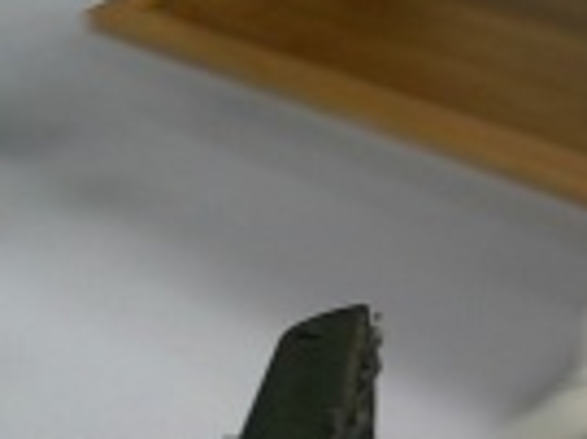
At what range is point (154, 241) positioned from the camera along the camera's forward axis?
36.9cm

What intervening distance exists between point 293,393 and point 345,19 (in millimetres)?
426

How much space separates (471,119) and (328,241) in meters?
0.09

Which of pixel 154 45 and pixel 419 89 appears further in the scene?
pixel 154 45

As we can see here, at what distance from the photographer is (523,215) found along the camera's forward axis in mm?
364

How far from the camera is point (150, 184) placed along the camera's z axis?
15.67 inches

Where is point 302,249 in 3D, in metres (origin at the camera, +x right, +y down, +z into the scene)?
(0.005, 0.012, 0.357)

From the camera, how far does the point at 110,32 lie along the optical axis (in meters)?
0.50

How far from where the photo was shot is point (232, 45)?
0.47 m

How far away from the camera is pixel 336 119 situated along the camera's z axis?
42.8cm

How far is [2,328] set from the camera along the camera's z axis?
1.107ft

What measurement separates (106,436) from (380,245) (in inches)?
4.84

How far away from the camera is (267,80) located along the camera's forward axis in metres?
0.45

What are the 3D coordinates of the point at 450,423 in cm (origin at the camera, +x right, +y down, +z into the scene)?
(4.9, 6.3, 28.4)

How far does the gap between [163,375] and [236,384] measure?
2.5 centimetres

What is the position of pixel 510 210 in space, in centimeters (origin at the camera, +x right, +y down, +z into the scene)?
(8.6, -0.3, 36.6)

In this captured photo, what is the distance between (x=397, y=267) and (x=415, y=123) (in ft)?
0.28

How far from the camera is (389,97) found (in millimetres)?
424

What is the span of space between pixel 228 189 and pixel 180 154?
0.03 metres
